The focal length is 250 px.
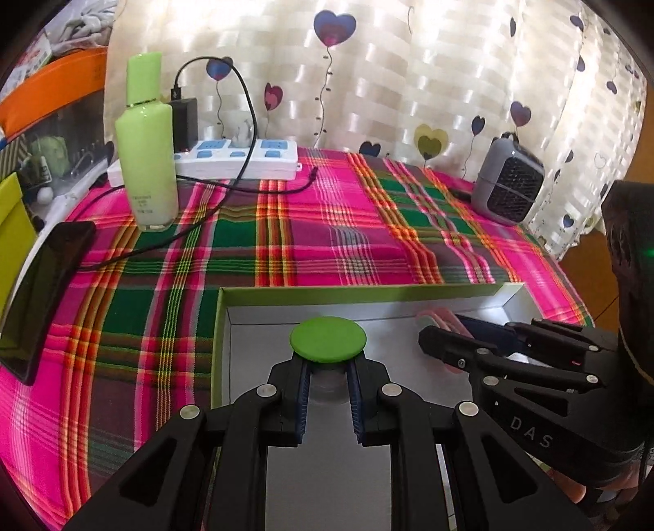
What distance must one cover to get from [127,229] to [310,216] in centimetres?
18.0

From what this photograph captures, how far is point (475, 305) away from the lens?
18.3cm

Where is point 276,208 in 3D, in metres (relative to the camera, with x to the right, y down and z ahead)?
(-0.048, -0.065, 0.229)

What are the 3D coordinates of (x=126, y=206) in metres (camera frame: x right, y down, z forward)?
(-0.216, -0.077, 0.200)

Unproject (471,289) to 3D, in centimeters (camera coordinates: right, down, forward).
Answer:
(10.6, 0.9, 16.3)

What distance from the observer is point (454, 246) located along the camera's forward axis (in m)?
0.251

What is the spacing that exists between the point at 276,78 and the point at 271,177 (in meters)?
0.197

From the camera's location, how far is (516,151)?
0.796 ft

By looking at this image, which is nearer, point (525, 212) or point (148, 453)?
point (148, 453)

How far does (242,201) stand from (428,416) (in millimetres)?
231

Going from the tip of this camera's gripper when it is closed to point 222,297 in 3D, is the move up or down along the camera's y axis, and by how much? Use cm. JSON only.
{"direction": "up", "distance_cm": 2.5}

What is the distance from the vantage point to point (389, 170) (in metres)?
0.360

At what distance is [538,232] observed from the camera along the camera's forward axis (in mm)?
653

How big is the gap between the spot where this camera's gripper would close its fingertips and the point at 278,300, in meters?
0.034

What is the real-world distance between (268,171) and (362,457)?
0.908 feet

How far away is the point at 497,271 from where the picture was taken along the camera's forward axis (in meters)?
0.238

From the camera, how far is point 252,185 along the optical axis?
25.3 cm

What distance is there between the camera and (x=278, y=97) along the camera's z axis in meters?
0.315

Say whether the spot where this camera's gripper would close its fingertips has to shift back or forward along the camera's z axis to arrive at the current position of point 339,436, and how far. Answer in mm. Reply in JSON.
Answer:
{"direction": "back", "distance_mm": 18}

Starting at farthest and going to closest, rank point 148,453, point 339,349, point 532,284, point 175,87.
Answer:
point 532,284, point 175,87, point 339,349, point 148,453

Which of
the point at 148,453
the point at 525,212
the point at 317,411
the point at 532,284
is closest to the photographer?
the point at 148,453

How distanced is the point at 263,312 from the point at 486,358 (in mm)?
120

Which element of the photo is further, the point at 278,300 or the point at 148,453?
the point at 278,300

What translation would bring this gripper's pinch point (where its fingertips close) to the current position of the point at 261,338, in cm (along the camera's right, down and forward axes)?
(-3.8, 0.1, 1.1)

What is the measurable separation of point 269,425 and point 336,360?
0.124 ft

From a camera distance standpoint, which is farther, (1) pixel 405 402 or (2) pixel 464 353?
(2) pixel 464 353

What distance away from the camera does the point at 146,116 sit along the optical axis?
11.4cm
